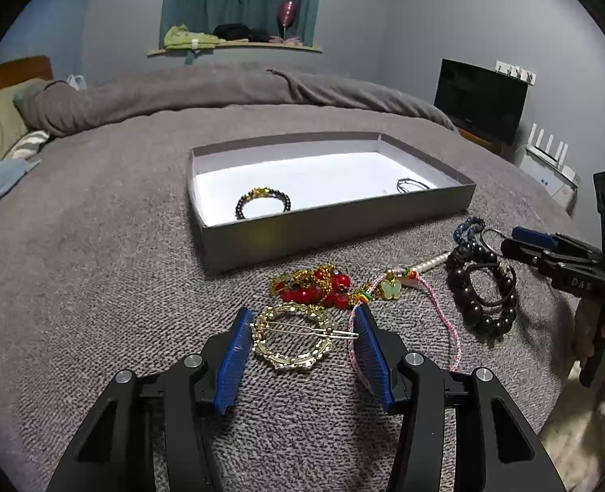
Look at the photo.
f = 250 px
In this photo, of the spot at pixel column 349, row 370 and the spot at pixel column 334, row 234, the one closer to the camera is the spot at pixel column 349, row 370.
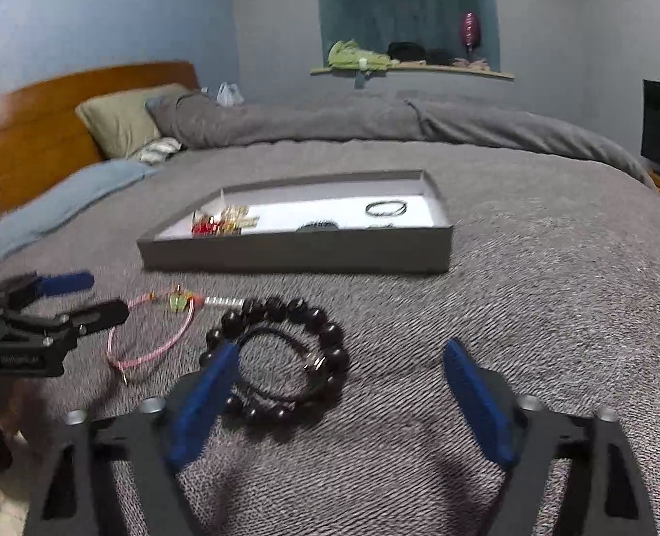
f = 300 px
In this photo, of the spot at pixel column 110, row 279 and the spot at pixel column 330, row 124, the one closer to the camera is the spot at pixel column 110, row 279.
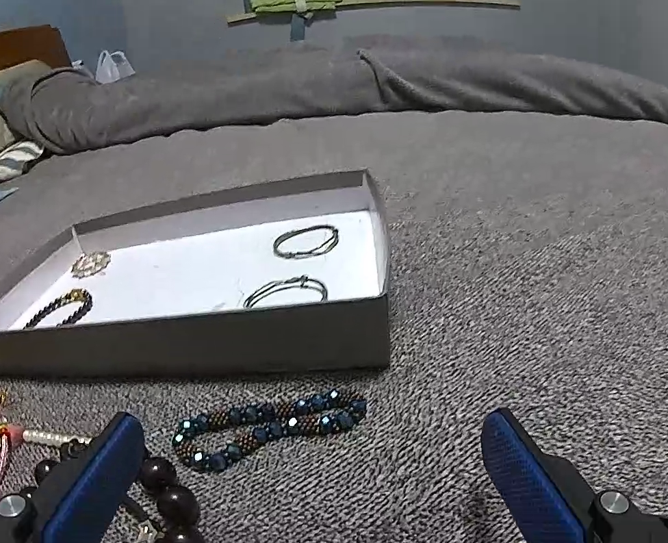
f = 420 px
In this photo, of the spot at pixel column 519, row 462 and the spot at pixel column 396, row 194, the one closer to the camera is the spot at pixel column 519, row 462.
